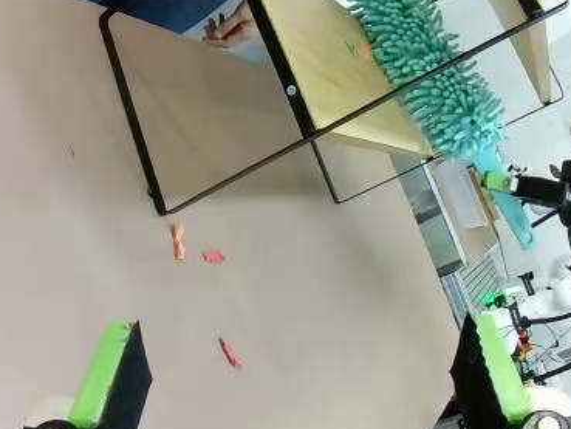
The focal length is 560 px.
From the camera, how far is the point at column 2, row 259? I'd estimate 32.0 centimeters.
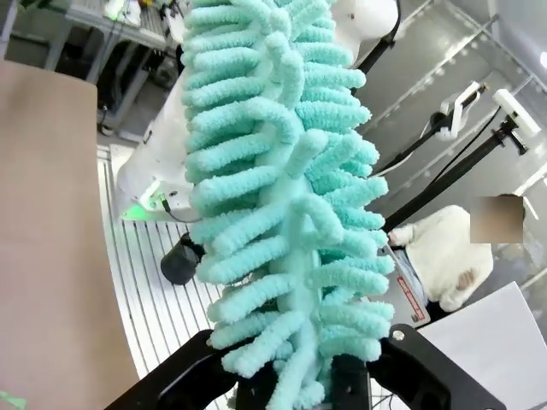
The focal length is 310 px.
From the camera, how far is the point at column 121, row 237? I'd estimate 63.5 centimeters.
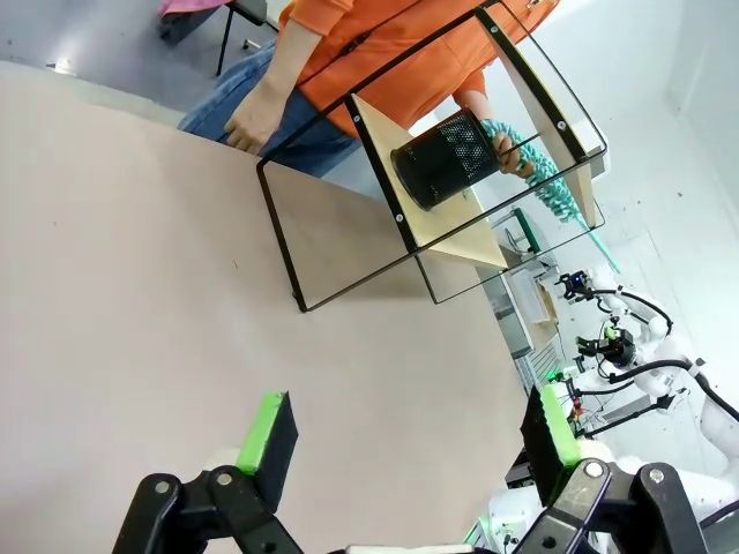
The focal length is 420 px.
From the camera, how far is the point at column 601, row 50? I'd estimate 256.3 centimeters.
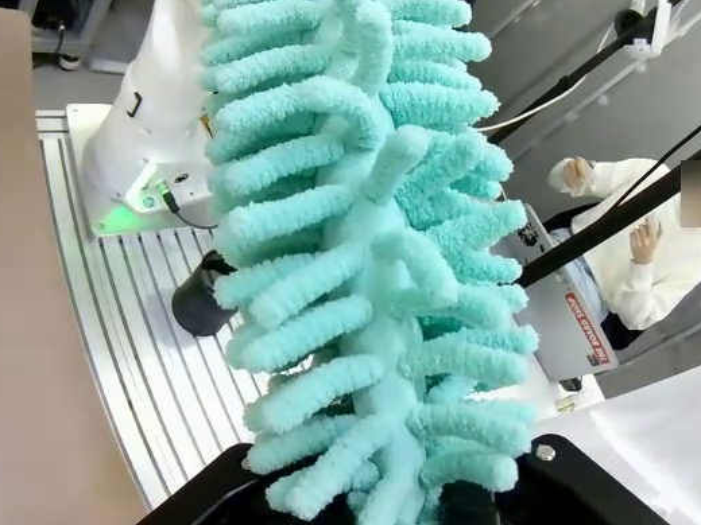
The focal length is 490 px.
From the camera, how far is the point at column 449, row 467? I'd estimate 10.2 centimeters.
